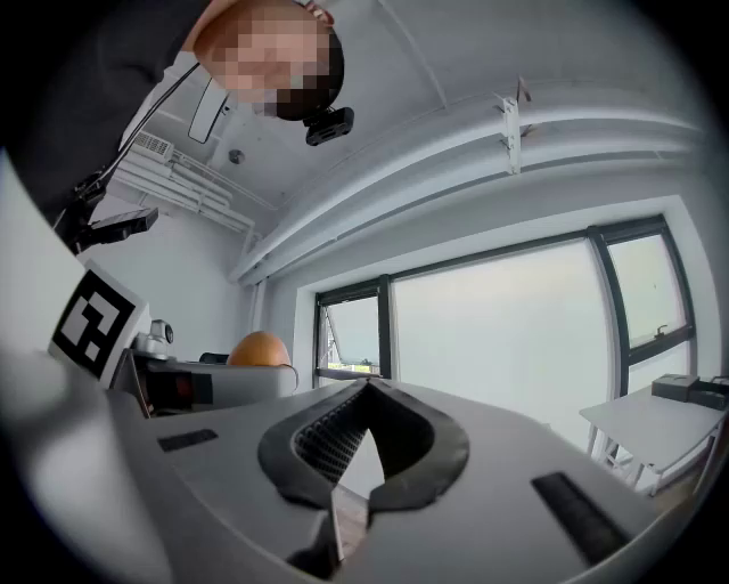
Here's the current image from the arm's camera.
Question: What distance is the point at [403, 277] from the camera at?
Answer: From the viewpoint of this photo, the point at [403, 277] is 1.41 metres away.

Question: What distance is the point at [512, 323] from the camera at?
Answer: From the viewpoint of this photo, the point at [512, 323] is 0.92 metres away.

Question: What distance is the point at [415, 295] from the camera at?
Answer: From the viewpoint of this photo, the point at [415, 295] is 1.36 metres away.

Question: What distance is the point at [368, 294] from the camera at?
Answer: From the viewpoint of this photo, the point at [368, 294] is 1.55 metres away.

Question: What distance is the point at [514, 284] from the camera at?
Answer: From the viewpoint of this photo, the point at [514, 284] is 0.95 metres away.

